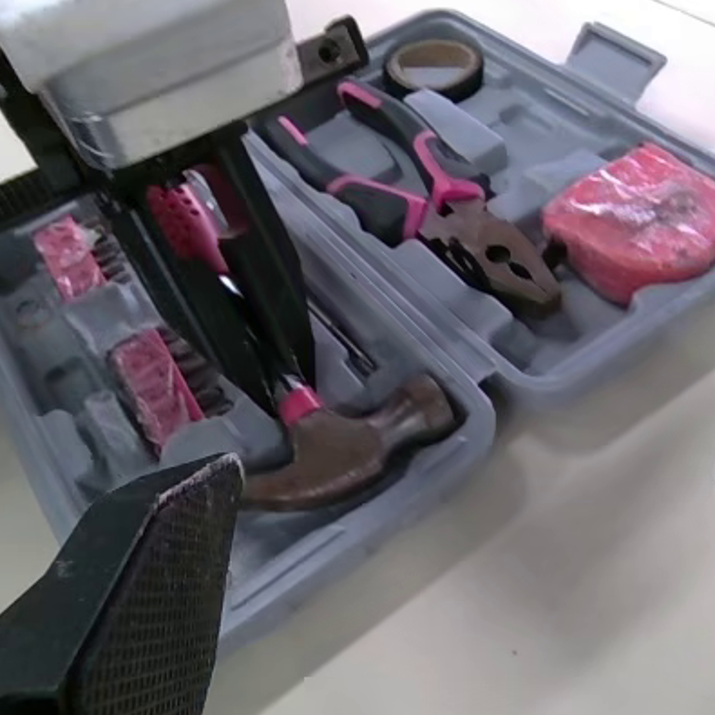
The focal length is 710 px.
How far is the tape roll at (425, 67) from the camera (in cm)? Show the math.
Actual size ~ 4.4 cm
Opposite edges: (384, 65), (481, 71)
Apparent size = sqrt((481 - 384)**2 + (71 - 65)**2) = 97 px
Depth = focal length * actual size / apparent size = 710 * 4.4 / 97 = 32.2 cm
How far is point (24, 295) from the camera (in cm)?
26.3
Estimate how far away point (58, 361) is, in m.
0.240
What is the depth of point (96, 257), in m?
0.258
